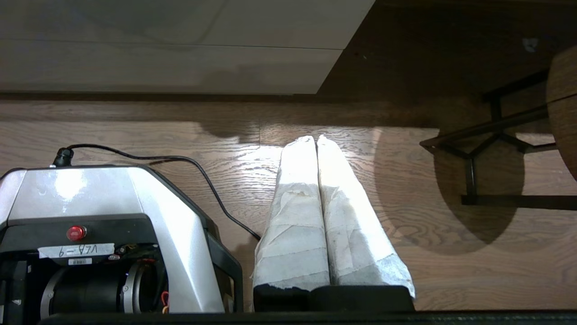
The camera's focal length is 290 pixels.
Which of the point at (492, 38) and the point at (267, 16) is at the greater distance from the camera?
Answer: point at (492, 38)
Can you tell how far the point at (84, 109) is from the camera (centimeters)? Just the number.
Answer: 79.7
From the camera, how far is the point at (450, 244) (centimeters)? Just the number.
Answer: 89.3
is the point at (448, 193) closer than 40 centimetres to the camera
True or false?
Answer: False.
What's the 3D distance the point at (450, 244) to the point at (482, 160) (centimeters)? Just the number.
Answer: 29.5
So how far is the point at (448, 193) from the point at (292, 128) (centimeters)? Just the number.
Answer: 53.1
How far off is the point at (267, 16) from the point at (84, 109) (centimeters)? Just the number.
Answer: 63.7
